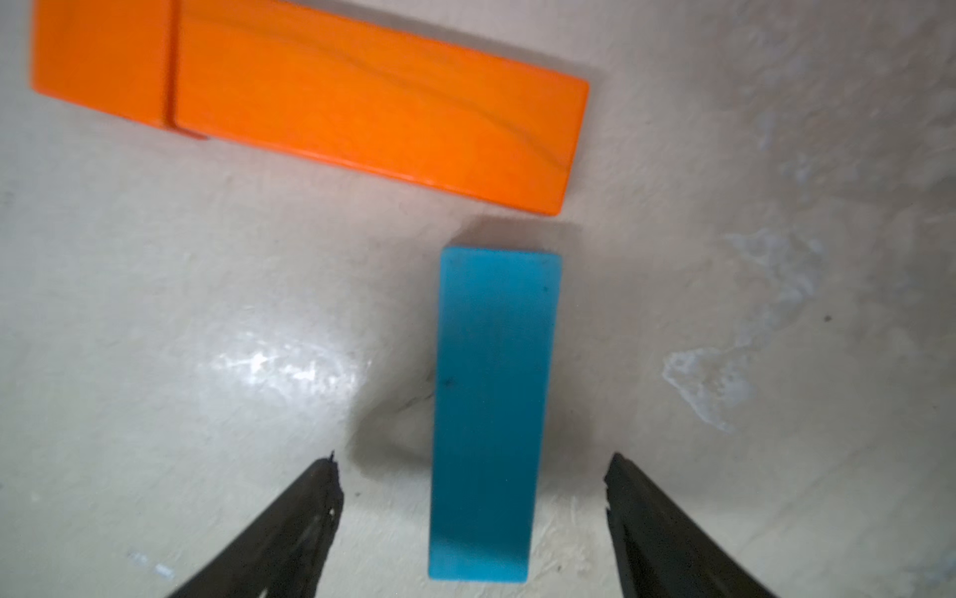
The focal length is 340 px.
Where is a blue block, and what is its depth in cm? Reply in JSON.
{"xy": [499, 287], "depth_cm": 8.3}
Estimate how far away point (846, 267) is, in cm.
9.8
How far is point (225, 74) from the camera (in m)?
0.074
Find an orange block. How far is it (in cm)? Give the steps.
Position in the image: (303, 81)
Opposite edges: (178, 52), (575, 146)
Apparent span = √((575 - 178)² + (146 - 52)²) = 408 px
Actual span ≈ 9.0 cm
Depth = focal length · actual span / apparent span = 340 · 9.0 / 408 = 7.5 cm
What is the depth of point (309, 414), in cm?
10.3
